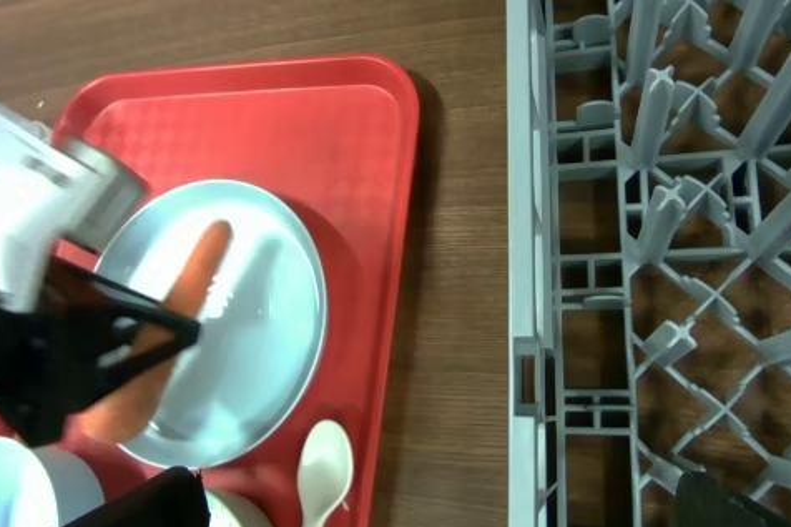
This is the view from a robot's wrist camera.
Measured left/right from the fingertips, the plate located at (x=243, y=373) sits 12 centimeters to the left.
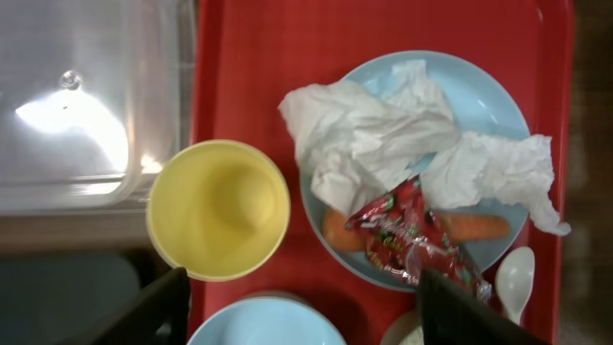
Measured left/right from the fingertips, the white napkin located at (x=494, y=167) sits 14 centimeters to the right.
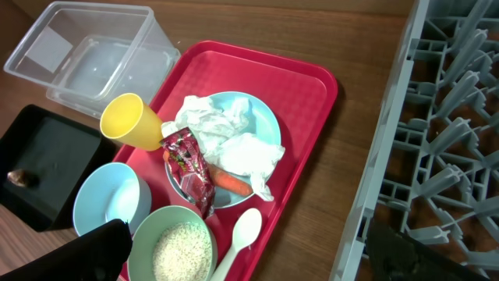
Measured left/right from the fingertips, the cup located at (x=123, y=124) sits 20 centimeters to the left.
